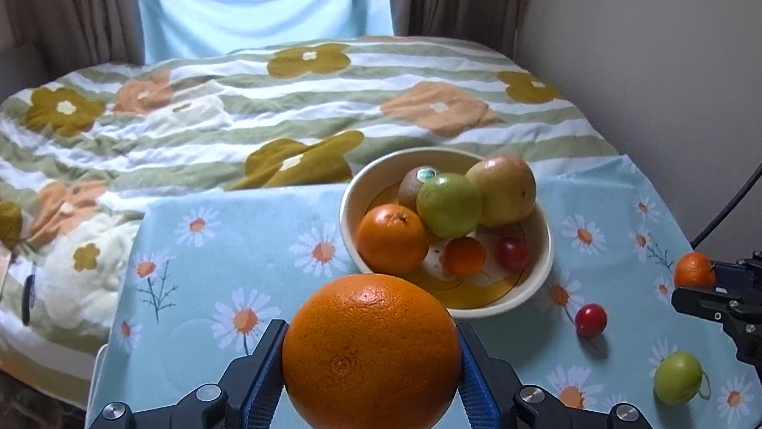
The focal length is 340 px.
In the real world, how wide is the green apple at (449, 200)? roughly 53 millimetres
What is the distance between the camera and the orange at (372, 347)? roughly 86 millimetres
How long would a straight line from the striped quilt at (249, 133) to the green apple at (449, 200) be? roughly 632 millimetres
What distance separates the green apple at (449, 200) from the camera? roughly 260 millimetres
Please tell me the depth of the striped quilt as seen from the camera. roughly 740 millimetres
